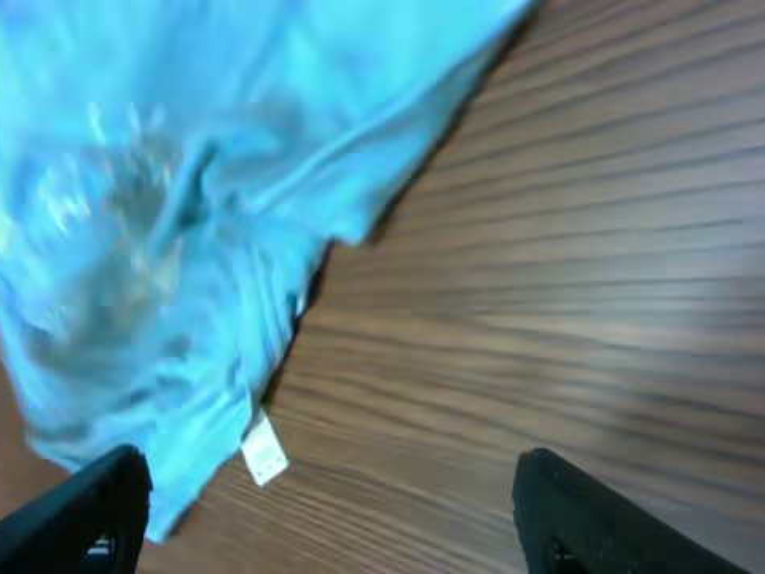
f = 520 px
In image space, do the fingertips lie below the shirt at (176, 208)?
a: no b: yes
b
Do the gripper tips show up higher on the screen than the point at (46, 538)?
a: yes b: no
a
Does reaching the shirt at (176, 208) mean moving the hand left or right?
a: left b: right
a
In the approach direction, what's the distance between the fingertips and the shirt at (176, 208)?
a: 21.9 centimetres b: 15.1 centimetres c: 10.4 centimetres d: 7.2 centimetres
a
